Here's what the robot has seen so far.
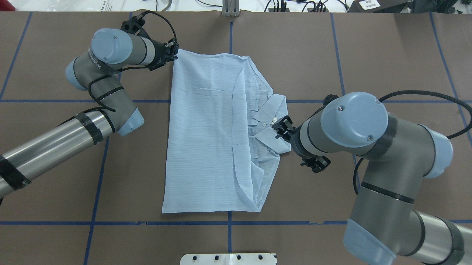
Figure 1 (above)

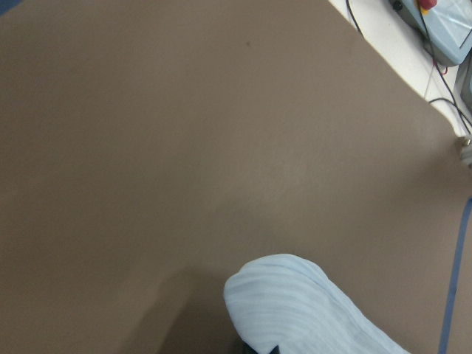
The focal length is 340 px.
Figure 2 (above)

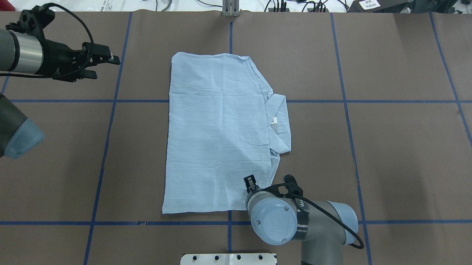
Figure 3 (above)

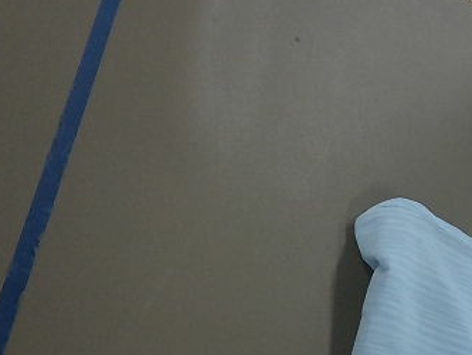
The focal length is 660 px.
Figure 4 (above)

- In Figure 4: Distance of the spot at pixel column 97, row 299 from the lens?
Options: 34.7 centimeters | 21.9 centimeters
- 34.7 centimeters
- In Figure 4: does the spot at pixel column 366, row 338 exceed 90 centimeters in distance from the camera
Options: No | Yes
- No
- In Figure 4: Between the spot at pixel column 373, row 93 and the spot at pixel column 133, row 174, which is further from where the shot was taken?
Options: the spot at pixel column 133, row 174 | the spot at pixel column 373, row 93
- the spot at pixel column 373, row 93
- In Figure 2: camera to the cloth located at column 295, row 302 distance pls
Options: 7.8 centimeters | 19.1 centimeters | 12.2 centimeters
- 19.1 centimeters
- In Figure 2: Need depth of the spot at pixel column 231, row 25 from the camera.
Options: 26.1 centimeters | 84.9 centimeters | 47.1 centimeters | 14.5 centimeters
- 26.1 centimeters
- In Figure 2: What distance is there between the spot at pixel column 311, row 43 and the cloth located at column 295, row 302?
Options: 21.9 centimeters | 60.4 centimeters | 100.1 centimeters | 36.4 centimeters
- 21.9 centimeters
